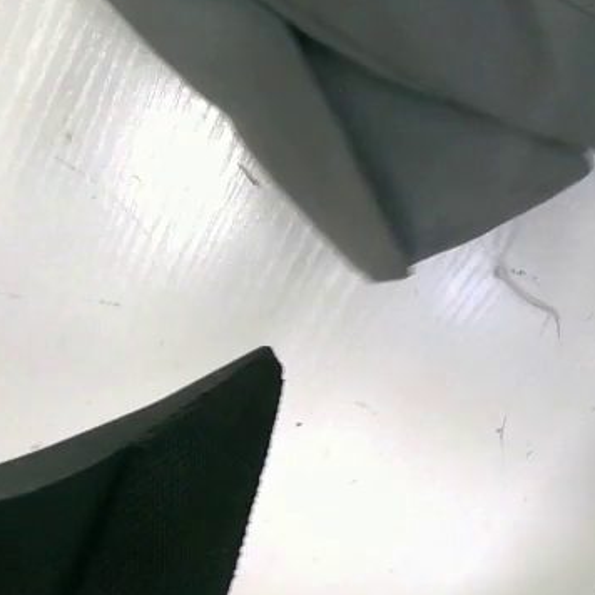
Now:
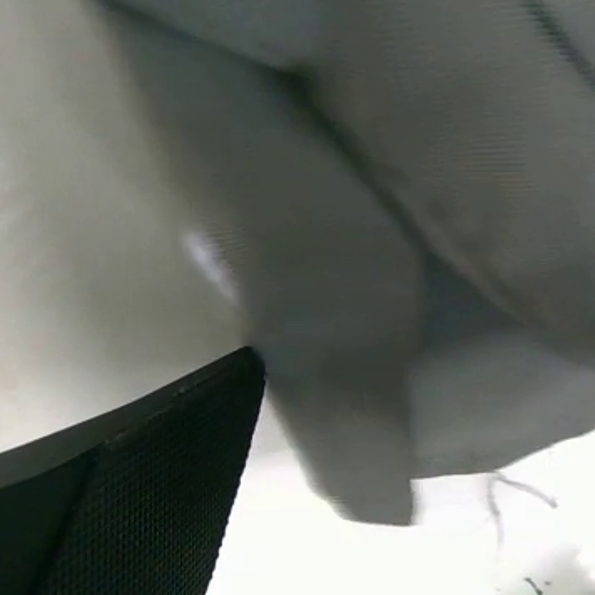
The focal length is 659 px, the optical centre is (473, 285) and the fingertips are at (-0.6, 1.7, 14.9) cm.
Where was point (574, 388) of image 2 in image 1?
[512, 149]
